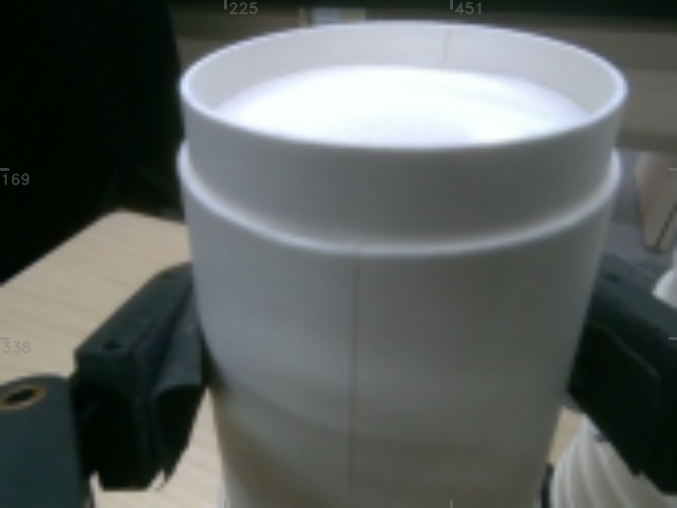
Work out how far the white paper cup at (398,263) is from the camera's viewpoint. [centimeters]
about 4.9 cm
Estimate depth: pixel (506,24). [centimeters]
about 129.6 cm
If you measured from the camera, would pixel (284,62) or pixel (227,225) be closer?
pixel (227,225)
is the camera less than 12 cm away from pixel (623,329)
yes
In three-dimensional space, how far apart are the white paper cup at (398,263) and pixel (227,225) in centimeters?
about 2.1 cm
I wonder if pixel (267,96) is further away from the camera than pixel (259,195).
yes
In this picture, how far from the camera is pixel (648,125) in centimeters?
about 131.1 cm
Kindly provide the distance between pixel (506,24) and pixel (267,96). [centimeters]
about 145.4 cm
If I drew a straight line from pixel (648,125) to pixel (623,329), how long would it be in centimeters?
about 154.2 cm
